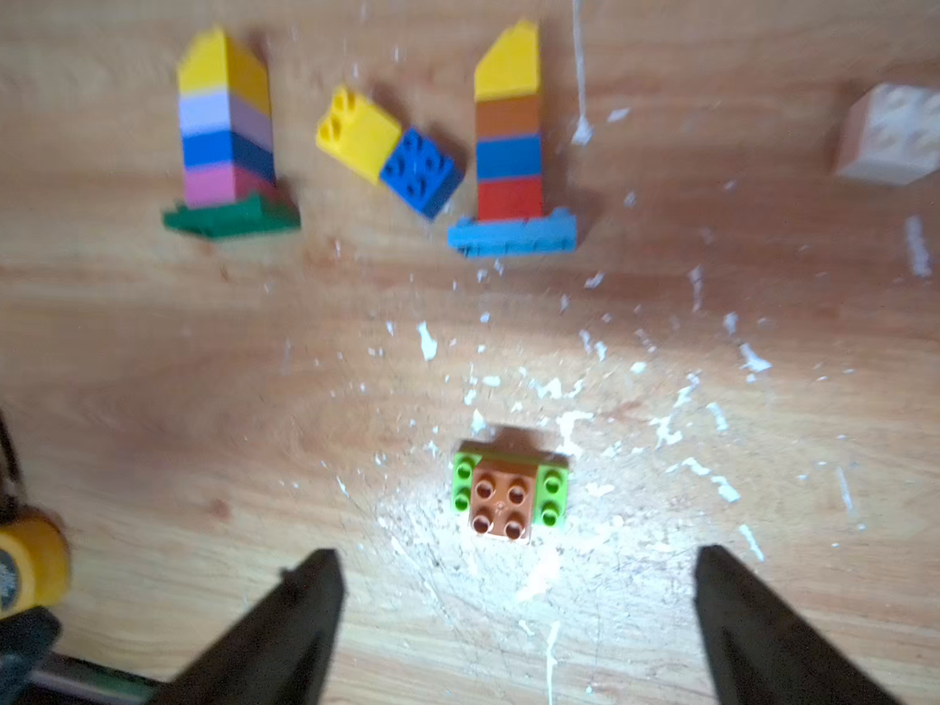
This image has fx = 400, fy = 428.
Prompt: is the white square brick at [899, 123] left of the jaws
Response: No.

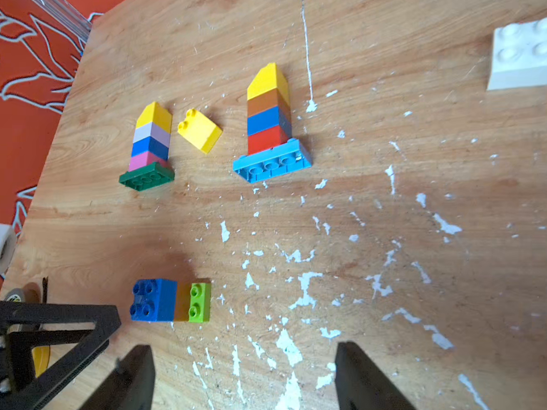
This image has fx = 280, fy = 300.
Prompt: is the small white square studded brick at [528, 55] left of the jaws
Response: No.

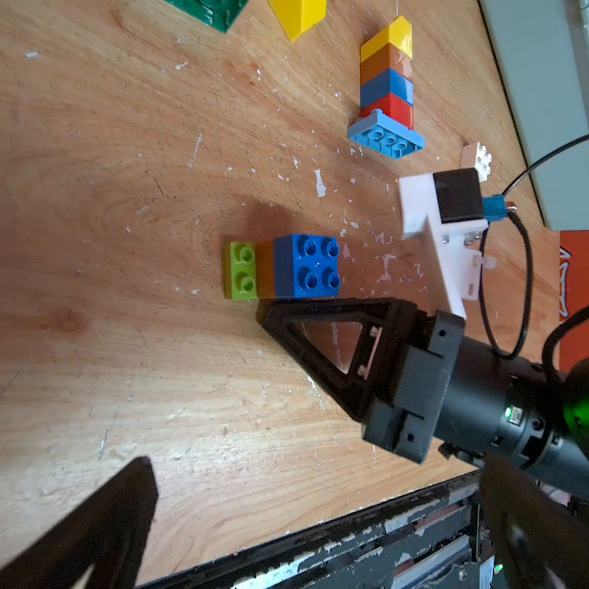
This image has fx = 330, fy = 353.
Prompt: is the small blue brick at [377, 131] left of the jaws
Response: No.

